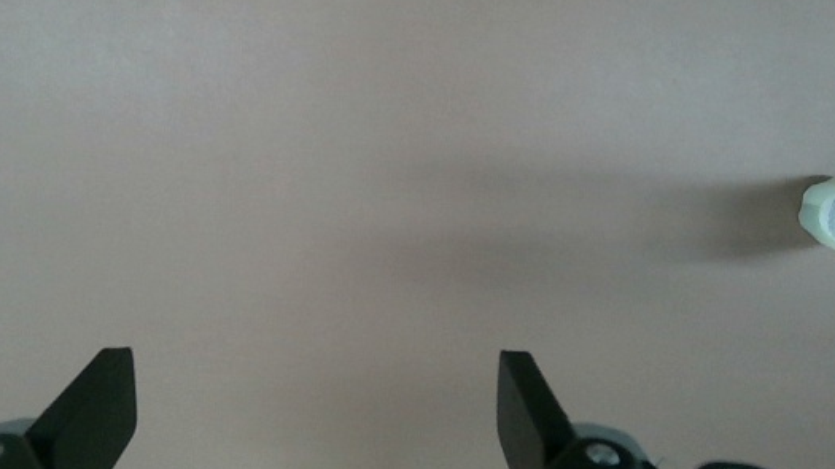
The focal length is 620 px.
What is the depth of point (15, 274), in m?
0.607
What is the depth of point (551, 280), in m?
0.633
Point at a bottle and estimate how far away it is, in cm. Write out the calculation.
Location: (829, 215)
Endpoints: (828, 180), (828, 245)
Size in the image = 245 - 180 = 65 px
Real size: about 6.7 cm
Distance = focal length * real size / size in the image = 620 * 6.7 / 65 = 63.9 cm
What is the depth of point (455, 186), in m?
0.619
